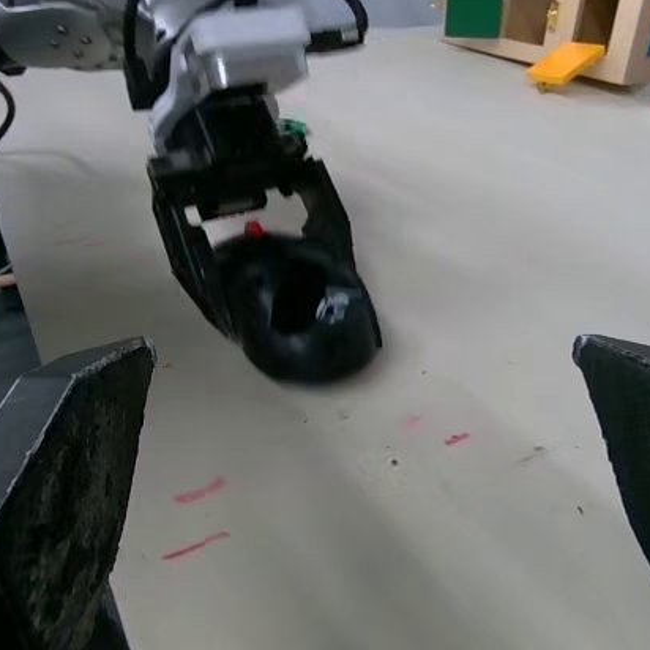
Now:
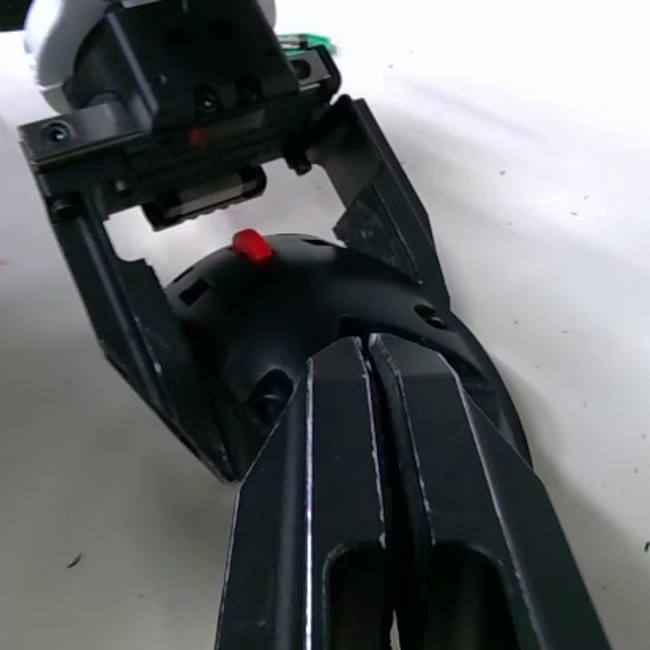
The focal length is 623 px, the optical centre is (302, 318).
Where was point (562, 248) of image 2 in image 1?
[426, 259]
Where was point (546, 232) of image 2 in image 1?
[420, 251]
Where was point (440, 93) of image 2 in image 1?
[377, 169]
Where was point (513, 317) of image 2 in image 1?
[392, 289]
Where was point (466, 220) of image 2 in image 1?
[377, 242]
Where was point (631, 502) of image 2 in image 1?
[427, 360]
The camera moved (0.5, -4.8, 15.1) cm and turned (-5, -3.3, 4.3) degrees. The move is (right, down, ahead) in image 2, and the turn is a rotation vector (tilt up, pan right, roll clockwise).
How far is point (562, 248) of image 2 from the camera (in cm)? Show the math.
Match in image 1: (426, 259)
Lens distortion: small
Without the rotation = (426, 259) rotated by (5, 3.3, -4.3) degrees = (459, 192)
Parallax in x = 459 - 562 = -103 px
Pixels from centre = 459 - 302 = 157 px
Depth = (focal length * move right - pixels from centre * move ahead) / parallax = (623 * 0.5 - 157 * 15.1) / (-103) = (311.5 - 2370.7) / (-103) = -2059.2 / (-103) = 20.0 cm
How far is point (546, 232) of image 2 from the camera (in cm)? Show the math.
Match in image 1: (420, 251)
Lens distortion: small
Without the rotation = (420, 251) rotated by (5, 3.3, -4.3) degrees = (452, 184)
Parallax in x = 452 - 546 = -94 px
Pixels from centre = 452 - 302 = 150 px
Depth = (focal length * move right - pixels from centre * move ahead) / parallax = (623 * 0.5 - 150 * 15.1) / (-94) = (311.5 - 2265) / (-94) = -1953.5 / (-94) = 20.8 cm
